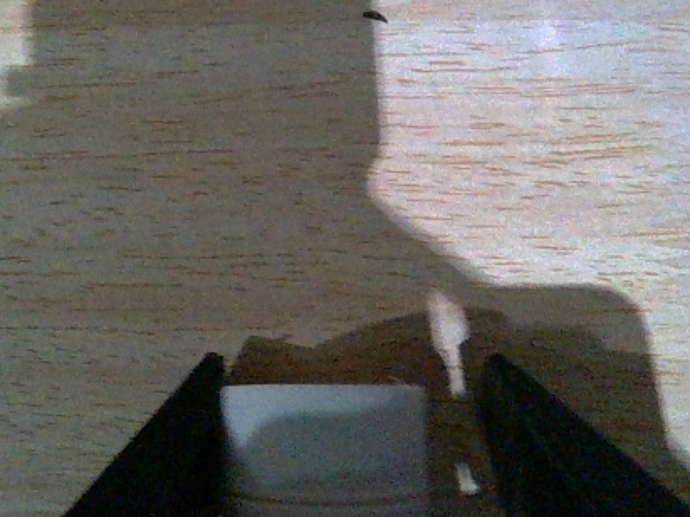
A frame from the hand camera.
Prompt: Please report the distance between the lens and the spot at (256,79). Measure in inches. Answer in a sentence.
Response: Its depth is about 4.3 inches.

Prompt: Tell me how far it is between the spot at (120,156) and the bottle at (323,443). Measure in inches. Tell me briefly.
Response: Roughly 2.2 inches in a straight line.

Prompt: Is it the bottle at (323,443) or the spot at (345,254) that's farther from the camera? Answer in a sentence.
Response: The spot at (345,254) lies farther out.

Prompt: What is the depth value of the spot at (506,71)? Measure in inches. Tell me briefly.
Response: 4.4 inches.

Prompt: The spot at (120,156) — depth? Measure in inches. Answer in a sentence.
Response: That's 4.1 inches.

